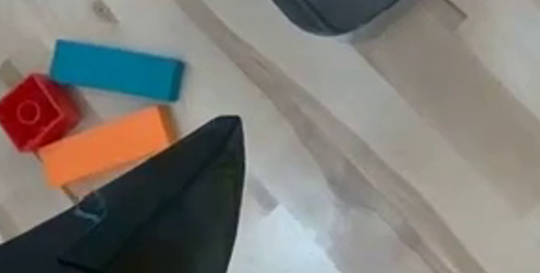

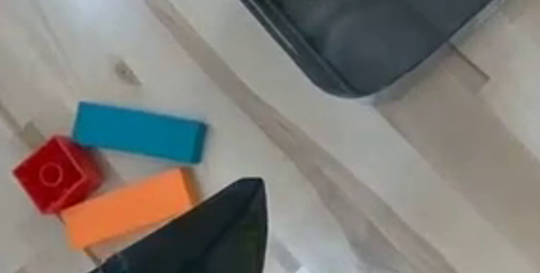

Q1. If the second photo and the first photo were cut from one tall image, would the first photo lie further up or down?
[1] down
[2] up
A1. 1

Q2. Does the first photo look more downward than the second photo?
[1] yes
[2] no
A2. 1

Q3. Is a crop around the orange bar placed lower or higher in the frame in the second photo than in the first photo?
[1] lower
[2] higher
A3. 1

